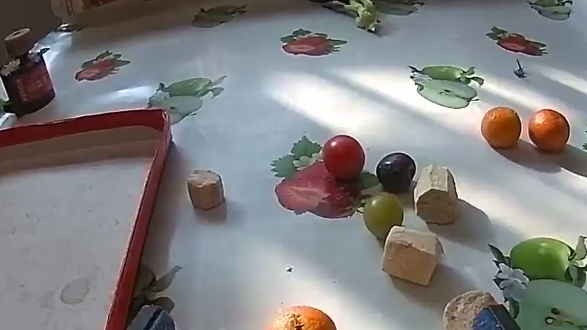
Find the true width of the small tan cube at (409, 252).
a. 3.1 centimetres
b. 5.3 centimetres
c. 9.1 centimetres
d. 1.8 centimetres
a
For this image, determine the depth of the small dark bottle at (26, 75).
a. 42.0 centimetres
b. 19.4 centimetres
a
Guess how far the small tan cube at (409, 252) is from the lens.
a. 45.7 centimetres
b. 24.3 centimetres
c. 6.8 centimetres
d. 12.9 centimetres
b
